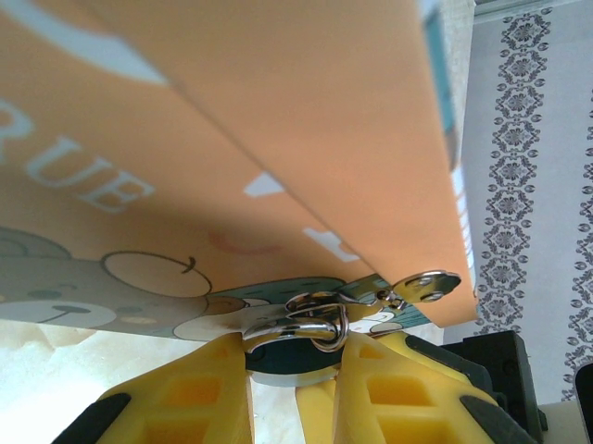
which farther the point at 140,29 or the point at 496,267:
The point at 496,267.
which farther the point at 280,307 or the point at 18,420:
The point at 18,420.
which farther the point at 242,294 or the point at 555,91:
The point at 555,91.
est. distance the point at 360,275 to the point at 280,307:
2.3 cm.
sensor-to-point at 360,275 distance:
6.9 cm.
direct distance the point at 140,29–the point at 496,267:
71.3 cm.
